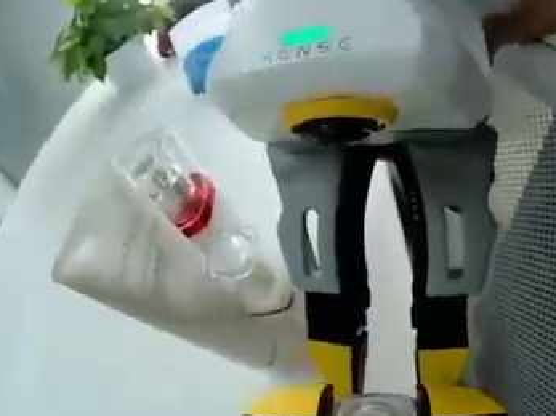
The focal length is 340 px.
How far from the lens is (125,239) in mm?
126

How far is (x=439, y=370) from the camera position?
0.111 meters

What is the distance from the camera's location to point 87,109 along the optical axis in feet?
3.231

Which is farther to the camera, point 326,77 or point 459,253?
point 459,253

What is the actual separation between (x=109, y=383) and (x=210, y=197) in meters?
0.254

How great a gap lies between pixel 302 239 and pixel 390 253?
145 mm

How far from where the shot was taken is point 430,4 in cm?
5.1

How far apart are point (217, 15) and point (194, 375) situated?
0.575 m

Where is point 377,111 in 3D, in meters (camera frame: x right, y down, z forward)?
(0.019, -0.020, 0.065)

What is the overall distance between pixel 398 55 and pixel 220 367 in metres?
0.263

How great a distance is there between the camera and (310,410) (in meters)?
0.082

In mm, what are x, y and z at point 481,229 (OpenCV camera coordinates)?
(70, 7, 103)

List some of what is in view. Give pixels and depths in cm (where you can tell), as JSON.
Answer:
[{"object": "white pouch", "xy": [145, 268], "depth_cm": 13.1}, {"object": "potted plant", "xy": [106, 15]}, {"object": "red collar", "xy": [193, 204], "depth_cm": 17.8}]

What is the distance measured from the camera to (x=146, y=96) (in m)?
0.737

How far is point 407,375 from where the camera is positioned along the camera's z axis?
0.193 m

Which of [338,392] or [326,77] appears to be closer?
[326,77]

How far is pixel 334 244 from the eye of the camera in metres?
0.128

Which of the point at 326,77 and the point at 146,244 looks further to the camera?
the point at 146,244
